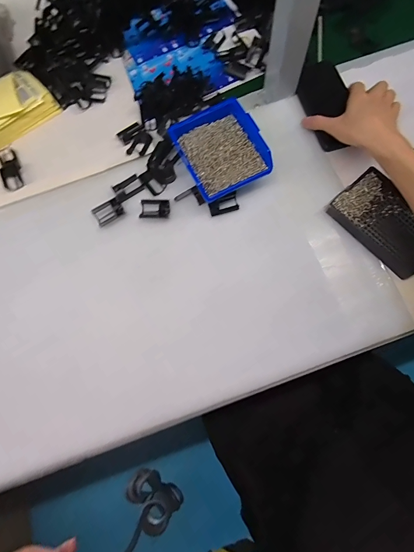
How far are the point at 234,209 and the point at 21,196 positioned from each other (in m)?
0.336

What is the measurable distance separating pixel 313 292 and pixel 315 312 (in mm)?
25

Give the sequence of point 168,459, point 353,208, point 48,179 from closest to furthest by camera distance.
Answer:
point 353,208
point 48,179
point 168,459

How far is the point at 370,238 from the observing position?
45.2 centimetres

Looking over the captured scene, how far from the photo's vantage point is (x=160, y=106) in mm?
521

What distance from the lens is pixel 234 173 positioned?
18.05 inches

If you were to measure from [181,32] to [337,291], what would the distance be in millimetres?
551

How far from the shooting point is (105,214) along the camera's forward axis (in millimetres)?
487

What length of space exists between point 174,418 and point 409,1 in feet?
3.673

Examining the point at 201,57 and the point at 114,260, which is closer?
the point at 114,260

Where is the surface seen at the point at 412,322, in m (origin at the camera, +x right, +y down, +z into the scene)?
(0.266, 0.057, 0.440)

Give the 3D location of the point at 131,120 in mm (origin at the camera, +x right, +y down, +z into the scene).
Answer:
(-126, -260, 527)

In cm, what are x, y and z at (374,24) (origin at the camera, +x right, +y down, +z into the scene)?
(32.2, -48.5, 58.9)

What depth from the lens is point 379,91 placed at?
1.488 feet

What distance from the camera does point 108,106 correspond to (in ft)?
1.808

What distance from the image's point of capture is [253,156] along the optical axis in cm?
46.1

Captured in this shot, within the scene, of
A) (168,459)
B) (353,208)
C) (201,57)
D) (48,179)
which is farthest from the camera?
(168,459)

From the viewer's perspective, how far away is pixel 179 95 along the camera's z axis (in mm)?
521

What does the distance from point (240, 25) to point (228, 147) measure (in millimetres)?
342

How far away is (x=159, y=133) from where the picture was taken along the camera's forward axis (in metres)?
0.494

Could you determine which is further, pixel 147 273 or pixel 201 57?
pixel 201 57

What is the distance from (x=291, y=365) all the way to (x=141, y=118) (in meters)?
0.444

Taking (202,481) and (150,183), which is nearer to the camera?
(150,183)
